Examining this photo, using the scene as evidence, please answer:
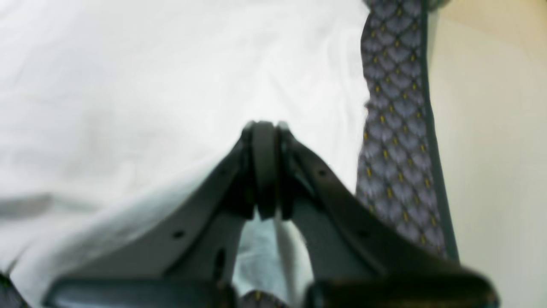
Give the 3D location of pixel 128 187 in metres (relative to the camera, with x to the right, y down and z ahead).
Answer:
(-0.120, 0.027, 0.193)

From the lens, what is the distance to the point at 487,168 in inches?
11.88

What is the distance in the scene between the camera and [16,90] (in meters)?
0.192

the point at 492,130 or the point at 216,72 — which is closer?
the point at 216,72

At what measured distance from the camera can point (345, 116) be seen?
26.2 centimetres

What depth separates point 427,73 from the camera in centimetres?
30.8

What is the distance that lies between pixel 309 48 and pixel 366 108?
9.8 centimetres

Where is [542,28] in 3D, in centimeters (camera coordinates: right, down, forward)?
(53.8, -25.2, 45.4)

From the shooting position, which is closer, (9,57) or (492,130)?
(9,57)

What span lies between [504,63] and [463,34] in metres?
0.088

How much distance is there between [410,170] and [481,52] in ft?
0.893

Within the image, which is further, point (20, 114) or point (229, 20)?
point (229, 20)

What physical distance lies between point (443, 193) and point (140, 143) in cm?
32.5

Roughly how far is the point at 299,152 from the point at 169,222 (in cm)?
5.2

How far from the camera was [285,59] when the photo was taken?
0.264 m

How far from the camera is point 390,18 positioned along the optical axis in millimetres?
312

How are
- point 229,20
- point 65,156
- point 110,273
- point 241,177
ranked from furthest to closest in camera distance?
point 229,20 → point 65,156 → point 241,177 → point 110,273

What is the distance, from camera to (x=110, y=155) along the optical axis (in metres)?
0.195

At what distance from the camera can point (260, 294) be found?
0.632ft

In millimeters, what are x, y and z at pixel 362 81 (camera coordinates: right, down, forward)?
(106, -88, 281)

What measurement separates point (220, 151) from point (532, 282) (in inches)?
15.47

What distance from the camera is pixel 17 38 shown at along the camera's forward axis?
7.98 inches

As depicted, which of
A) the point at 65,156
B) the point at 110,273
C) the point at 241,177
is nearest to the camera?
the point at 110,273
